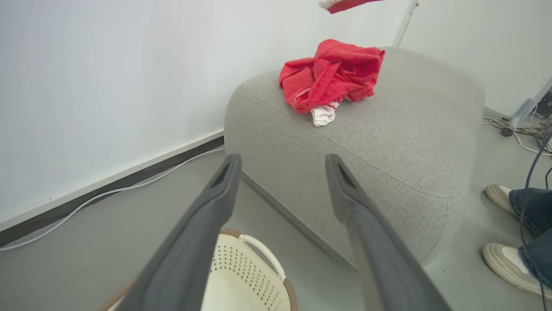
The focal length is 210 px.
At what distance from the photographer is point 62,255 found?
0.411 meters

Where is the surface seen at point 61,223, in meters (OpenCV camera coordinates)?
(-0.493, 0.169, 0.457)

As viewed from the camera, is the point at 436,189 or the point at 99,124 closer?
the point at 436,189

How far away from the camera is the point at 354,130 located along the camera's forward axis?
371 mm

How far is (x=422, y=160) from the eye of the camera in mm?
326

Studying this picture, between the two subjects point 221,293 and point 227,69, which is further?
point 227,69

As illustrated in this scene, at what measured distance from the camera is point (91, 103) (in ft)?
1.360

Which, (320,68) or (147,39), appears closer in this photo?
(320,68)

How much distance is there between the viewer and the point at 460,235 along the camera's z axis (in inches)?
23.21

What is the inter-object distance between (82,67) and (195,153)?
36.4cm

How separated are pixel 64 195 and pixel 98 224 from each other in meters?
0.099

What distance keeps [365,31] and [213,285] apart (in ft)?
4.304

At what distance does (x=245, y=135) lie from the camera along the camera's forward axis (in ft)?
1.587

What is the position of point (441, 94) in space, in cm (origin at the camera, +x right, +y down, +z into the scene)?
(42.7, -14.1, 52.4)

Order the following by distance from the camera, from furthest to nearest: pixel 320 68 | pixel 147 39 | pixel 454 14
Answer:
pixel 454 14
pixel 147 39
pixel 320 68

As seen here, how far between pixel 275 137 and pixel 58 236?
0.529 metres

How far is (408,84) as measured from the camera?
0.534 meters

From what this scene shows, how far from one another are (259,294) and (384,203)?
29.4 centimetres

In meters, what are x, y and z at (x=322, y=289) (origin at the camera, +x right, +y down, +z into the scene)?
(0.102, 0.302, 0.447)

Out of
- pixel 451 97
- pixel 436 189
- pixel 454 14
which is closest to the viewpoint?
pixel 436 189

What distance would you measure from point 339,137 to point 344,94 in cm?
7.3

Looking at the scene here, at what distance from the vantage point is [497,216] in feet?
2.173

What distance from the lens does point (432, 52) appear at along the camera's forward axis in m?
1.276
